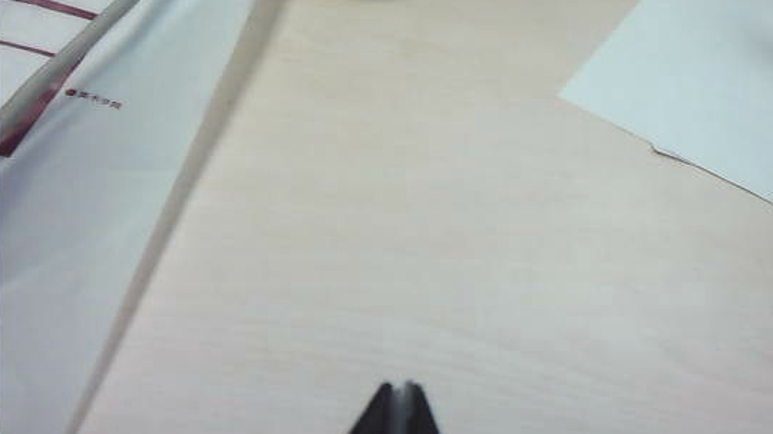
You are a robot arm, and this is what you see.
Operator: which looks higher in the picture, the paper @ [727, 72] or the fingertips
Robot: the paper @ [727, 72]
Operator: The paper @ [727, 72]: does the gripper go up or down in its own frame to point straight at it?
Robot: down
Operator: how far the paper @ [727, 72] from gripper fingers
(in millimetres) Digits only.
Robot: 428
